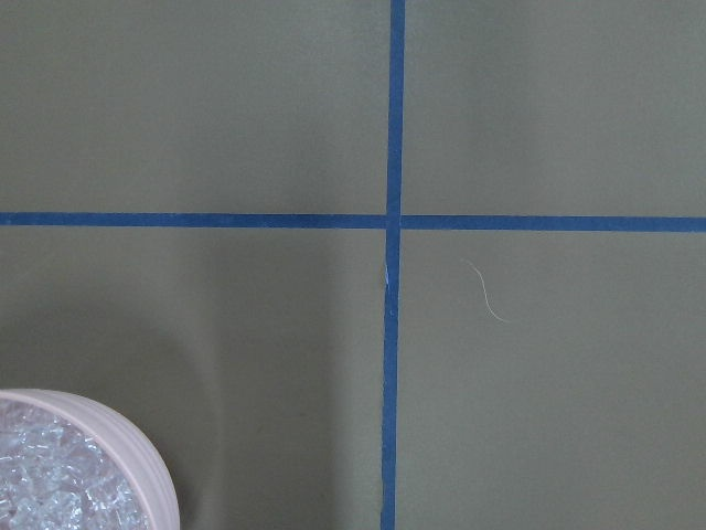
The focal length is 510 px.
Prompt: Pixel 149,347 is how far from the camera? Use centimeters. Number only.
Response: 37.6

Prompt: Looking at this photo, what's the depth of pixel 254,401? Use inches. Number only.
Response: 14.6

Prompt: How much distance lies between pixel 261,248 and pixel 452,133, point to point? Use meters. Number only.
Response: 0.159

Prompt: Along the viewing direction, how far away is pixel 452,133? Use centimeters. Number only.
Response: 35.9

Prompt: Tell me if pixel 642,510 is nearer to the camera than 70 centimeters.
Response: Yes.

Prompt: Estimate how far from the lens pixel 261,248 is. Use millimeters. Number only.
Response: 370

